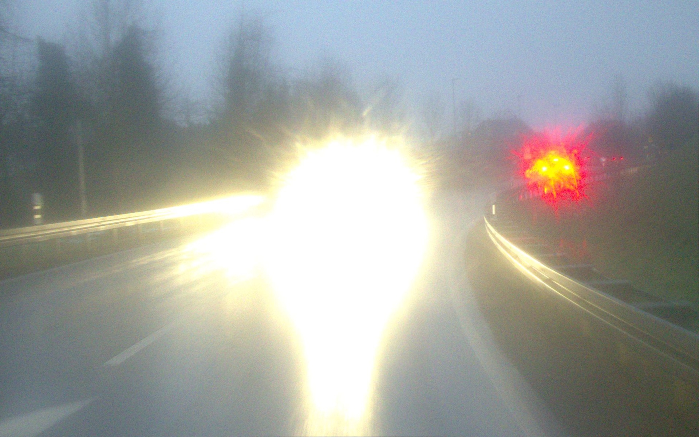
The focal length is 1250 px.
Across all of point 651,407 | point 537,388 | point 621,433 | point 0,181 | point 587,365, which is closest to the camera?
point 621,433

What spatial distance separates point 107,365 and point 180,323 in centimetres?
289

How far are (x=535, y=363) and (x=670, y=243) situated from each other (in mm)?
13475

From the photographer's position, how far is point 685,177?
33369 millimetres

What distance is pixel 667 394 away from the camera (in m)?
9.69

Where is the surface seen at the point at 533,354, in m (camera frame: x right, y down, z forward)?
(1.80, 1.35, 12.05)

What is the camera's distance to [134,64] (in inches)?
1494

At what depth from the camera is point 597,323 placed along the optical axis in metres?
12.5

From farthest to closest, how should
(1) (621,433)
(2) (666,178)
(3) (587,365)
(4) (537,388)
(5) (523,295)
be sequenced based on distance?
(2) (666,178) > (5) (523,295) > (3) (587,365) > (4) (537,388) > (1) (621,433)

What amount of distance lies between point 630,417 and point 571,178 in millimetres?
70552

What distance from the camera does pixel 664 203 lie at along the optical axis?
31.2m

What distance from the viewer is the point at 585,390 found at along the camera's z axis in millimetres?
10098

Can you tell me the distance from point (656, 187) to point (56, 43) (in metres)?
42.4

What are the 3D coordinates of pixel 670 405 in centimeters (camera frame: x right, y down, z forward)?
(240, 141, 926)

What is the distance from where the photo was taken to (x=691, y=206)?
27.0m

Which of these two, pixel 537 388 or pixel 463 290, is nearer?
pixel 537 388

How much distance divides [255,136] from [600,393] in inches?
1737

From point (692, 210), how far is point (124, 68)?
19.0 m

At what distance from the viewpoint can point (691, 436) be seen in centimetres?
816

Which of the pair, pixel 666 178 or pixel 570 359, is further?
pixel 666 178

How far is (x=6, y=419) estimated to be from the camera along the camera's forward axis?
7.63 meters

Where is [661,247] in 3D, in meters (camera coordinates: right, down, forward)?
(6.07, 0.65, 24.07)

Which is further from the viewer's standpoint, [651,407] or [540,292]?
[540,292]
